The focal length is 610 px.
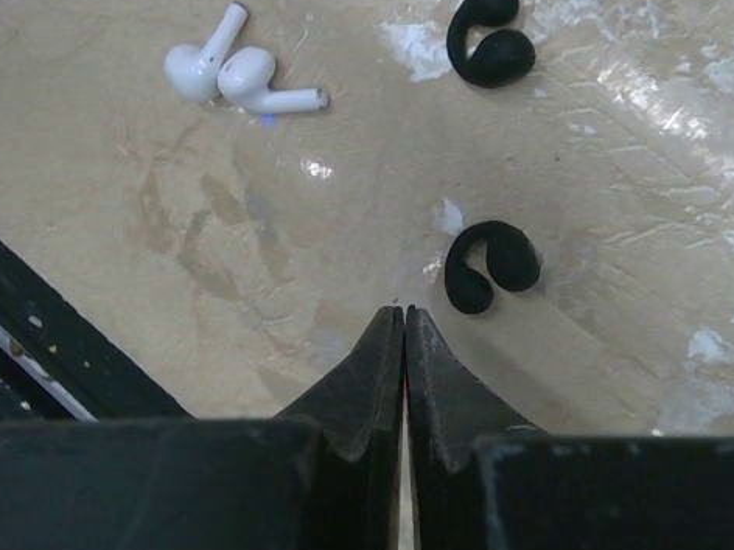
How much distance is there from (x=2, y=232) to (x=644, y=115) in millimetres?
216

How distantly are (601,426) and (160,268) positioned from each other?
146mm

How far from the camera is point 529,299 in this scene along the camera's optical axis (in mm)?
170

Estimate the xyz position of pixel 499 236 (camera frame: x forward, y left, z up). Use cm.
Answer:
(16.3, -3.6, 1.0)

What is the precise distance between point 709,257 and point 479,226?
0.06m

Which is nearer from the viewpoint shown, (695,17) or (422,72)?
(695,17)

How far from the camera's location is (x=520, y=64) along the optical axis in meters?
0.15

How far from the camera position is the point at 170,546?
3.1cm

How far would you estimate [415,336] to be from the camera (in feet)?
0.39

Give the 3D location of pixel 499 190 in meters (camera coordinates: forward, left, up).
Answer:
(0.167, -0.037, 0.024)

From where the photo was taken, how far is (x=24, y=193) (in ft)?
0.72

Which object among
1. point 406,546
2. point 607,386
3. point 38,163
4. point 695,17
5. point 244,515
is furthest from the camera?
point 38,163

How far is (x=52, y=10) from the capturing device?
0.20 metres

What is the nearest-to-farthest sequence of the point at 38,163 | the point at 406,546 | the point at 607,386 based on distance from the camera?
1. the point at 406,546
2. the point at 607,386
3. the point at 38,163

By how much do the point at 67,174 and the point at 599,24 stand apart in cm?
17.6

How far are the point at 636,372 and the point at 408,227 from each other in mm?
75

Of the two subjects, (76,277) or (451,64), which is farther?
(76,277)

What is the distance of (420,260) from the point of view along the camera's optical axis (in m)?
0.18

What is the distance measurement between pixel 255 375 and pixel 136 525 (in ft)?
0.56

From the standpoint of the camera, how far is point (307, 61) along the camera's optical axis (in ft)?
0.59

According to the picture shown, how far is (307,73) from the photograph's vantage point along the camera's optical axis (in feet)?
0.59

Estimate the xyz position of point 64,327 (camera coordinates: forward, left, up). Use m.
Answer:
(0.225, 0.107, -0.018)

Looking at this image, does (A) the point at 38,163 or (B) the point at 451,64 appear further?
(A) the point at 38,163
